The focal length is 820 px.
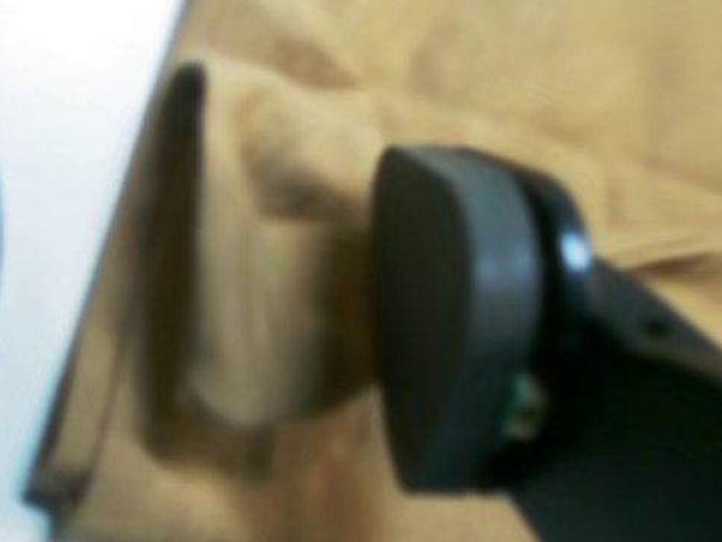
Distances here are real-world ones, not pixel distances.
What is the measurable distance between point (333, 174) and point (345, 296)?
0.019 metres

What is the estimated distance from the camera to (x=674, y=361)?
78mm

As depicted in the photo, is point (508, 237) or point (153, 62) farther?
point (153, 62)

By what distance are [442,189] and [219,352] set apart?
0.163ft

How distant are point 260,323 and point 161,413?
0.086 ft

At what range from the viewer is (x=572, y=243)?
8.8 centimetres

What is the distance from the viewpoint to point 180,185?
13.0cm

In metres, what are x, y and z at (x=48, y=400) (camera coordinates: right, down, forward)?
(-0.053, 0.022, 0.131)

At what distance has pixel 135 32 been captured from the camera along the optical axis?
0.431 feet

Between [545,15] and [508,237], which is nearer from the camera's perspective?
[508,237]

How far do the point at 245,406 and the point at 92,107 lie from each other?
5.5cm

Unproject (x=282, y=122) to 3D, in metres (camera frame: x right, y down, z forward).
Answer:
(-0.013, -0.024, 0.130)

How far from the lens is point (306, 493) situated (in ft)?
0.477

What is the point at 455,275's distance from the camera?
0.089m

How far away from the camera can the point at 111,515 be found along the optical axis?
132 mm

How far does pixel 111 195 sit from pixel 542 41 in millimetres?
86

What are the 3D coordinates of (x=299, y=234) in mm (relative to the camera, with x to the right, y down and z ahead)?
(-10, -5, 124)

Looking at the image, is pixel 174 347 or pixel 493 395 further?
pixel 174 347

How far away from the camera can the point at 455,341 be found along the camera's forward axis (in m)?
0.089

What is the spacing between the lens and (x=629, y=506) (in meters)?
0.083

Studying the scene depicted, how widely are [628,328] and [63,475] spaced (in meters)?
0.091
